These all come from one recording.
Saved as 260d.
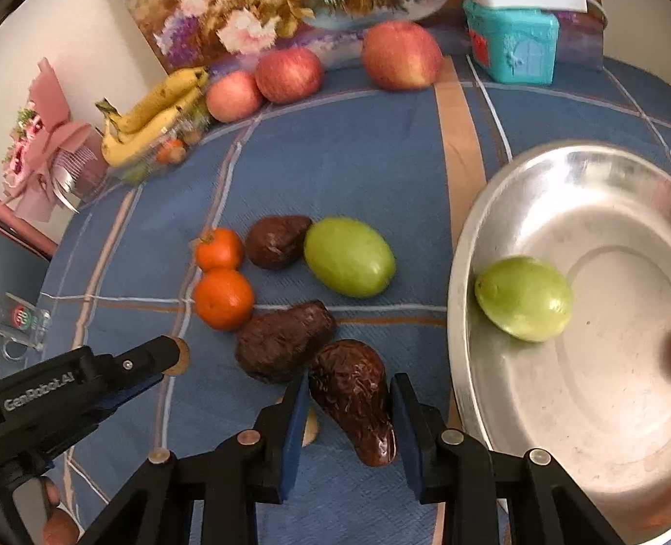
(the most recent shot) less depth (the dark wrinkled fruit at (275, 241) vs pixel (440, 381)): Pixel (440, 381)
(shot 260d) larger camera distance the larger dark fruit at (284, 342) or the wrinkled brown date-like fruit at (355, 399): The larger dark fruit
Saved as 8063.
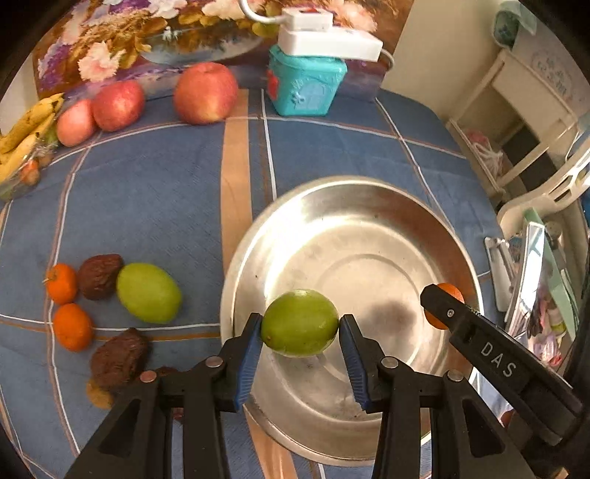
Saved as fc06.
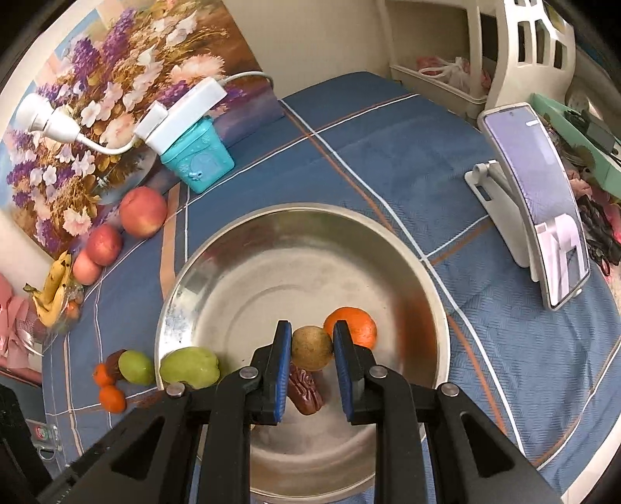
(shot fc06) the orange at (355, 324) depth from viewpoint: 14 cm
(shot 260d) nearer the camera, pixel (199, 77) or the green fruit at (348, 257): The green fruit at (348, 257)
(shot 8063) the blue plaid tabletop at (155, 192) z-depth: 17 cm
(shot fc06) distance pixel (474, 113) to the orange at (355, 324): 37 cm
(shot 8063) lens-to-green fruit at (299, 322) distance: 10 cm
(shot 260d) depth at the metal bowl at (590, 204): 13 cm
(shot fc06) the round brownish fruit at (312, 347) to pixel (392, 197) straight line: 15 cm
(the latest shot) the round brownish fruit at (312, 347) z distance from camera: 11 cm
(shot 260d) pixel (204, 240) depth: 19 cm
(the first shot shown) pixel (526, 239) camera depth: 14 cm
